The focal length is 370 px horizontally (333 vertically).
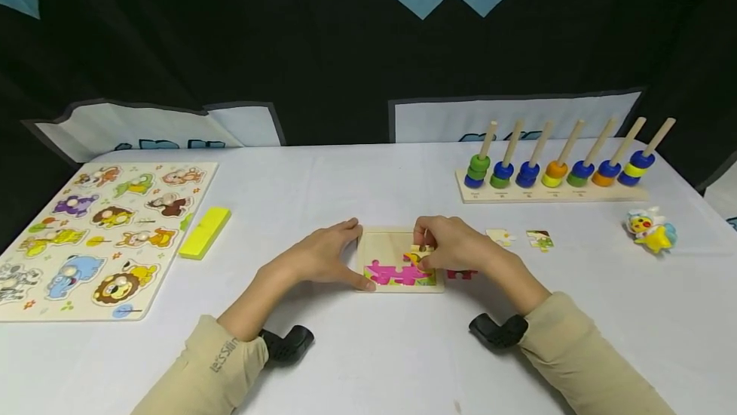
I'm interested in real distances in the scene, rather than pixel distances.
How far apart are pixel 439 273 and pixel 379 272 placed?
0.076 metres

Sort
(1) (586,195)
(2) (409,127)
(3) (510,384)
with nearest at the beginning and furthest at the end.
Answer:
(3) (510,384) < (1) (586,195) < (2) (409,127)

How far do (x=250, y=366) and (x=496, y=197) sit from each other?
411mm

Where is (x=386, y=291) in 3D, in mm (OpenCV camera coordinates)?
(23, 113, 452)

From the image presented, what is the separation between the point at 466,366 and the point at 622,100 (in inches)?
21.36

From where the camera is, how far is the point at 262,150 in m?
0.660

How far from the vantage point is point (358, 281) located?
17.59 inches

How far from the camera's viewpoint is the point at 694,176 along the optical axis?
577 mm

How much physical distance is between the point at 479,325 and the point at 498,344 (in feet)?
0.090

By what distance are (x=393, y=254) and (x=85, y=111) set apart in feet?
1.773

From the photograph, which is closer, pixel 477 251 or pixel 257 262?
pixel 477 251

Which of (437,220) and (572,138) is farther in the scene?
(572,138)

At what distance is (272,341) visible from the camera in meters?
0.368

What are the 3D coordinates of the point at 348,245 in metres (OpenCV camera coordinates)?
(-0.026, 0.056, 0.502)

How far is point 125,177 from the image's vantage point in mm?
600

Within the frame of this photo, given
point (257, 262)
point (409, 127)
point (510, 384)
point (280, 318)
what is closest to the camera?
point (510, 384)

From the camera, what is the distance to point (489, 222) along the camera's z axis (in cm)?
52.8

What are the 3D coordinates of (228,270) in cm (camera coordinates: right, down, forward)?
(-17.8, 8.9, 47.9)

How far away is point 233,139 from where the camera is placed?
0.644 meters

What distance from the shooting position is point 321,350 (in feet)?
1.343

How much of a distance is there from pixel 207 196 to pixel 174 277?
6.14 inches

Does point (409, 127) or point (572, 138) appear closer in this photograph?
point (572, 138)

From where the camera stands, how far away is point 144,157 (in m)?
0.643
